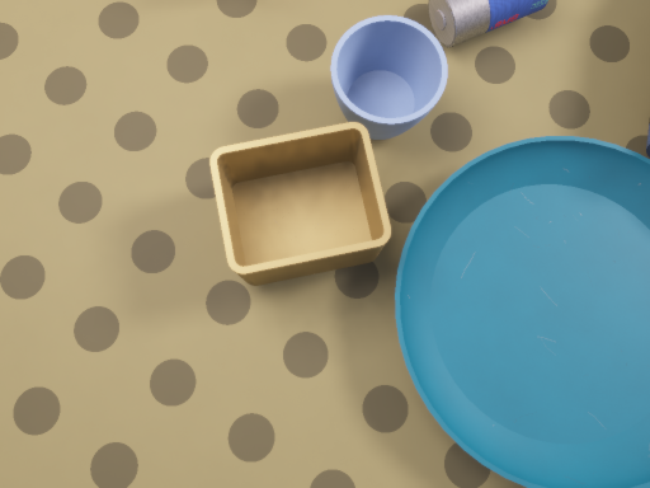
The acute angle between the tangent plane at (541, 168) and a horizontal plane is 38°.
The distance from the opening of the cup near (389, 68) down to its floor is 3.9cm.
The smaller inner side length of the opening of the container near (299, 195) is 5.7cm.
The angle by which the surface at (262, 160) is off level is 90°.
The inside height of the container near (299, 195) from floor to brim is 4.9cm.
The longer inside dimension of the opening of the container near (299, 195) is 7.2cm.
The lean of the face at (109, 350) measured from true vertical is 90°.
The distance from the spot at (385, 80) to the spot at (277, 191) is 9.0cm.
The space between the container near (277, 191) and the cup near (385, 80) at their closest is 0.5cm.
